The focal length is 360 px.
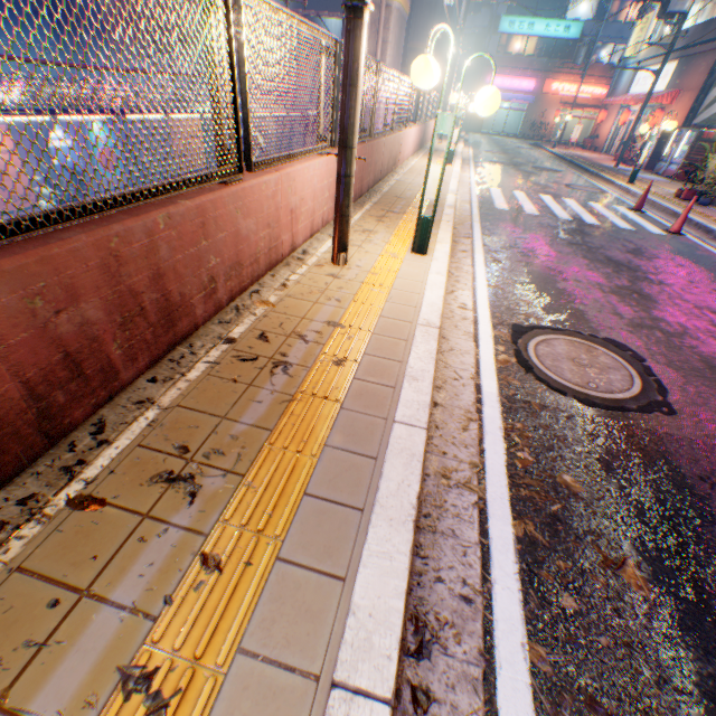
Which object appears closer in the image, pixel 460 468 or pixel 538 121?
pixel 460 468

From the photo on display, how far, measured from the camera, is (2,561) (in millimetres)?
1514

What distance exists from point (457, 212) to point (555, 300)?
443 cm

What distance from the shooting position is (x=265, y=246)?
3.81 metres

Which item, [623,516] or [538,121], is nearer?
[623,516]

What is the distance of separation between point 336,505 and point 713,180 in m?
16.8

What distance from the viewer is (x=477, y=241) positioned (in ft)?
22.0

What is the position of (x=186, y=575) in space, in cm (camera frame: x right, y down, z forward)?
(-74, 93, 153)

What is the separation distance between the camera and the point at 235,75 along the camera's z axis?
2615 millimetres

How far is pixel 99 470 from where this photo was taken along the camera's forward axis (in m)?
1.90

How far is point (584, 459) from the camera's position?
8.46 feet

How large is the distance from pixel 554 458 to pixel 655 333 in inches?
117

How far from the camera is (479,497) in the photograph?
7.34 feet

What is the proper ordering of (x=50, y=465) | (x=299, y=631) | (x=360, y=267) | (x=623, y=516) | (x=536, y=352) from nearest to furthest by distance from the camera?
(x=299, y=631), (x=50, y=465), (x=623, y=516), (x=536, y=352), (x=360, y=267)

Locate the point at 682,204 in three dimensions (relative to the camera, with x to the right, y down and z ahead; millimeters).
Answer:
(10390, -4918, 11445)

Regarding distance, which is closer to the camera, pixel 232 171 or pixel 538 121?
pixel 232 171

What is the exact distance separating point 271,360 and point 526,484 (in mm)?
2011

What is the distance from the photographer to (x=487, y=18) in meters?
35.8

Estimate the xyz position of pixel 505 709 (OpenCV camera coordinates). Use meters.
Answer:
(0.60, 1.42, 1.45)

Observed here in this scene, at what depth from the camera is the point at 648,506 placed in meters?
2.31

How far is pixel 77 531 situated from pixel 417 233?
15.3 ft

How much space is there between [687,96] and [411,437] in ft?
90.5

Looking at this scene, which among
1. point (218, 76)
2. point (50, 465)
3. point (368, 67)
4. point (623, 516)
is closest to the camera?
point (50, 465)
